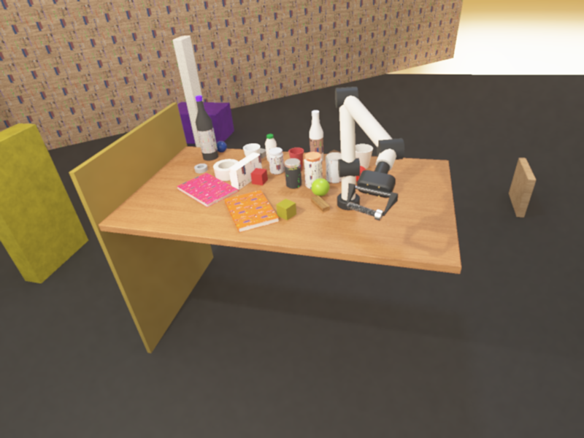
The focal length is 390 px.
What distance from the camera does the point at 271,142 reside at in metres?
1.80

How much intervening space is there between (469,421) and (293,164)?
48.67 inches

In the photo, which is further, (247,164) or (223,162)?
(223,162)

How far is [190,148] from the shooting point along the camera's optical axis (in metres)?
2.04

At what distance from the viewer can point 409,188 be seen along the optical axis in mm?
1572

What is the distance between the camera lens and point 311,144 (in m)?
1.77

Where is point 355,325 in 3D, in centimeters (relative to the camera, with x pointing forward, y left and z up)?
(199.1, -31.9, -54.1)

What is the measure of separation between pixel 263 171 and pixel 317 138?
0.946 feet

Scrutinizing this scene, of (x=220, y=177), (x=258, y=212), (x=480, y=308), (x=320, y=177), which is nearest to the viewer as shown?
(x=258, y=212)

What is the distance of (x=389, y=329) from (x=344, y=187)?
2.930 feet

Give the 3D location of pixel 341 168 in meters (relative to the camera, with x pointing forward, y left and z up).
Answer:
(1.384, -0.173, 0.176)

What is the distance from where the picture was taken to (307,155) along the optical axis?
156.2cm

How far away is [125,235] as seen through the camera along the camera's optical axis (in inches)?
65.69

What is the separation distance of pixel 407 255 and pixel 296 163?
1.924 ft

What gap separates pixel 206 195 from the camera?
161.0cm

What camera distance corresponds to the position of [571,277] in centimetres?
216.7

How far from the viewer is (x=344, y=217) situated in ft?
4.71

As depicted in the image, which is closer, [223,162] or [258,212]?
[258,212]

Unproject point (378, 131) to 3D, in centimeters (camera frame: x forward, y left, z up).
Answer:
(124.6, -27.4, 27.6)

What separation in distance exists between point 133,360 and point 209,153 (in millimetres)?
1068

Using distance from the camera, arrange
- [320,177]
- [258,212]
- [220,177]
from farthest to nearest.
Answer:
[220,177], [320,177], [258,212]

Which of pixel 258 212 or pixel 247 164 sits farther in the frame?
pixel 247 164

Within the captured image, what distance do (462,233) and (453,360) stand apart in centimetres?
99.6
